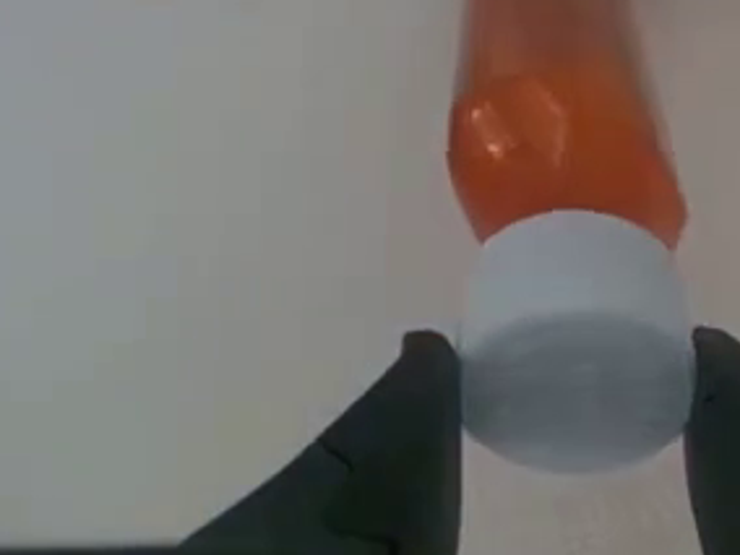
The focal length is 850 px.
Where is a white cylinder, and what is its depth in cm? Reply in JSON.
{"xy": [577, 350], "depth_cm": 9.2}
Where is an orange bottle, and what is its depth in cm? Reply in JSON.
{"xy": [558, 149], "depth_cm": 10.8}
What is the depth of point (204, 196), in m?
0.200
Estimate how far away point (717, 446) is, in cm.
7.8
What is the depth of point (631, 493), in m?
0.221
